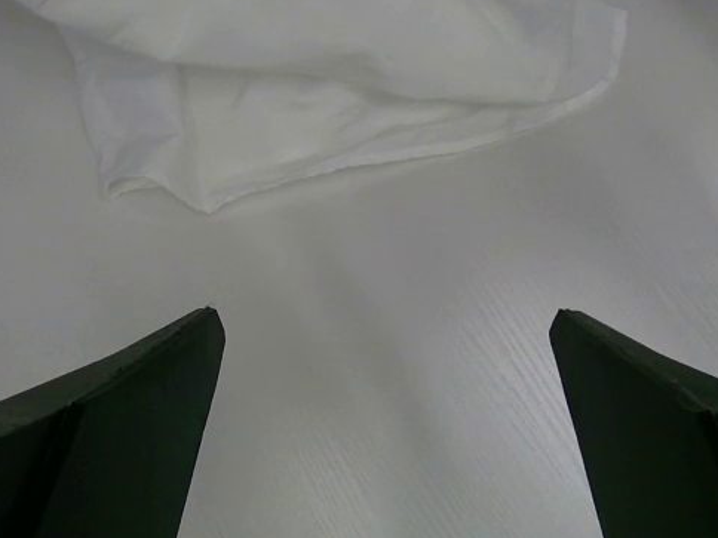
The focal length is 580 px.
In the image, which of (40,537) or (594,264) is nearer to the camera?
(40,537)

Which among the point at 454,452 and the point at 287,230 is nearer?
the point at 454,452

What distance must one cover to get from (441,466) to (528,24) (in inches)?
10.79

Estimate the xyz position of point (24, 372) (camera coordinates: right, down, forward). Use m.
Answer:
(-0.212, 0.066, 0.381)

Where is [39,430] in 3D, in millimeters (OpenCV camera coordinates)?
(-42, 21, 78)

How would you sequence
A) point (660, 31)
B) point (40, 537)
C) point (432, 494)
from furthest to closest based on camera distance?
point (660, 31), point (432, 494), point (40, 537)

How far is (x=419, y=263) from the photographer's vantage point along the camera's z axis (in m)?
0.36

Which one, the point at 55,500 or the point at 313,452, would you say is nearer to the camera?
the point at 55,500

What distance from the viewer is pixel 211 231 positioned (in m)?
0.38

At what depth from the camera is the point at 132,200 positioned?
1.283ft

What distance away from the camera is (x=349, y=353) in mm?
359

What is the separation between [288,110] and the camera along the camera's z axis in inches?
14.98

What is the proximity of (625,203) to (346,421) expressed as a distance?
0.723ft

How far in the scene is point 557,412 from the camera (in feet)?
1.11

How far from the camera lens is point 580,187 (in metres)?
0.36

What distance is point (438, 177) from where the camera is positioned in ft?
1.21

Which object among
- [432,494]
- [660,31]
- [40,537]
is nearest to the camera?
[40,537]

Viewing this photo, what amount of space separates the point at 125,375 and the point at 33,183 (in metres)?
0.36

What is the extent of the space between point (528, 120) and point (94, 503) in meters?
0.34

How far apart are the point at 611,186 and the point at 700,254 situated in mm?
69

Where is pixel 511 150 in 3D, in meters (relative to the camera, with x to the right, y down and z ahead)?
(0.099, -0.077, 0.367)

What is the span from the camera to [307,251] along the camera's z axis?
37.2cm

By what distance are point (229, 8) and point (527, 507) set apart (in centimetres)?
33.4
